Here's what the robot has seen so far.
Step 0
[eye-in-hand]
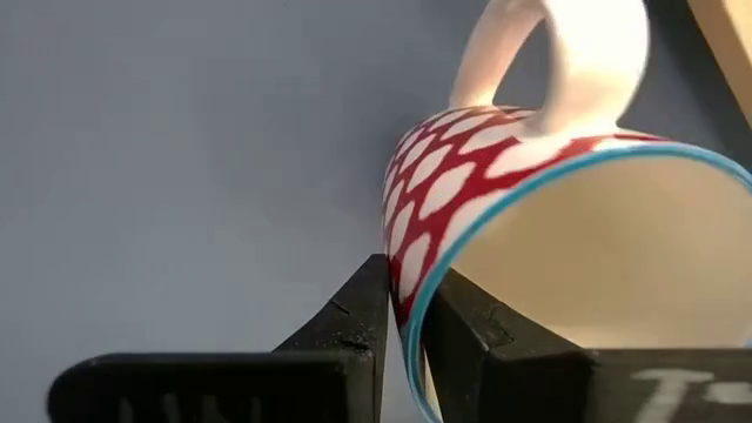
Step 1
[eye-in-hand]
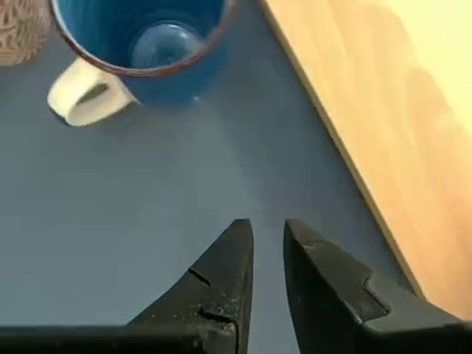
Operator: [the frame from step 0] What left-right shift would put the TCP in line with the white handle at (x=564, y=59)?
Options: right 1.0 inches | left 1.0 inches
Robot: right 1.0 inches
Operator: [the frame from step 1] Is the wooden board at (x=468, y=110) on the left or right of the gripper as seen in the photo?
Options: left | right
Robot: right
